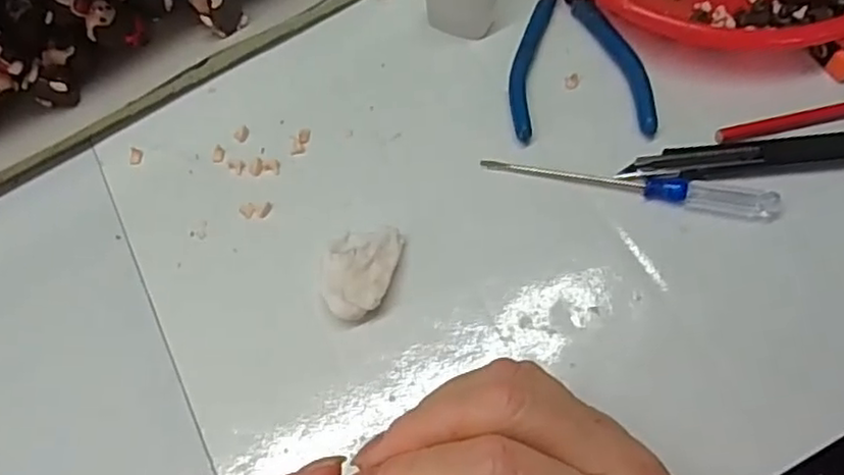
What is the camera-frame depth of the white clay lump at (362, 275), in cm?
29.6
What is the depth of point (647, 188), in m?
0.296
